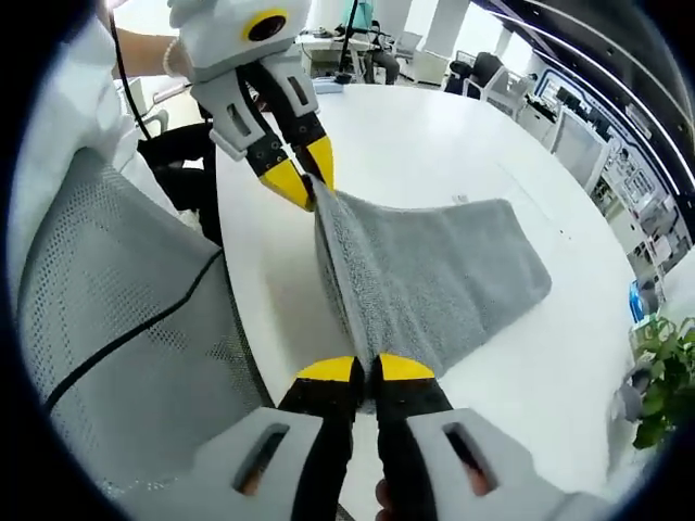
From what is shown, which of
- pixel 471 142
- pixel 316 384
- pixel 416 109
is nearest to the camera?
pixel 316 384

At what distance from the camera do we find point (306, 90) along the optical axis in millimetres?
137

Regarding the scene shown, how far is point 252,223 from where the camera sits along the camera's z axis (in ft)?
0.819

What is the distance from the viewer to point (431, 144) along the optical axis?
0.416 m

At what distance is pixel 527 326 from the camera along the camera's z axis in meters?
0.230

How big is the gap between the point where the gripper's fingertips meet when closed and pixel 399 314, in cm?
7.9

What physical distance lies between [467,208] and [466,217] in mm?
18

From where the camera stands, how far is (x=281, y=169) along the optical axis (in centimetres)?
14.1

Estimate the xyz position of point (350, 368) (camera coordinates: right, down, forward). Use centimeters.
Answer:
(-0.4, 4.9, 9.0)

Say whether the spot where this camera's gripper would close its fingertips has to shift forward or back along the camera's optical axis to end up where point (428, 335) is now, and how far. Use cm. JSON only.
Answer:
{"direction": "forward", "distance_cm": 7.1}

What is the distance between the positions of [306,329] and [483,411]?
20.2 centimetres

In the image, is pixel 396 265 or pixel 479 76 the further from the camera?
pixel 479 76

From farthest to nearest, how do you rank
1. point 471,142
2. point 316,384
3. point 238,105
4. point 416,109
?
point 416,109 > point 471,142 > point 238,105 > point 316,384

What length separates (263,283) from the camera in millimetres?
214

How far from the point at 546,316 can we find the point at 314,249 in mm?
335

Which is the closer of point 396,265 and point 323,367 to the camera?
point 323,367

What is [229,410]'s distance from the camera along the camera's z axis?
0.402ft

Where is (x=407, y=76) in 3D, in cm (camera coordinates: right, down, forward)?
(88.3, -322.7, 318.5)

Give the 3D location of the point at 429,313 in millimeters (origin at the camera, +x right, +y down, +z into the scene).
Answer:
(68, 57, 211)

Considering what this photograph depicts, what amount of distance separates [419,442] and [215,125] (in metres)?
0.180

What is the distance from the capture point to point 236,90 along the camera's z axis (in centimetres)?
10.5

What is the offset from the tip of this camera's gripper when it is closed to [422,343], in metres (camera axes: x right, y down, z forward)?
(0.047, 0.026, 0.066)

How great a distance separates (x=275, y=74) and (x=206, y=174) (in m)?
0.660

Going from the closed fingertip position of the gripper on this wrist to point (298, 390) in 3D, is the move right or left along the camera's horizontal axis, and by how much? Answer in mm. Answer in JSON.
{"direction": "left", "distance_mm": 34}

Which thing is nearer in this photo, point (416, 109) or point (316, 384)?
point (316, 384)

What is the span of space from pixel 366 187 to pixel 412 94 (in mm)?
549

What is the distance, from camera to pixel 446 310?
0.706 feet
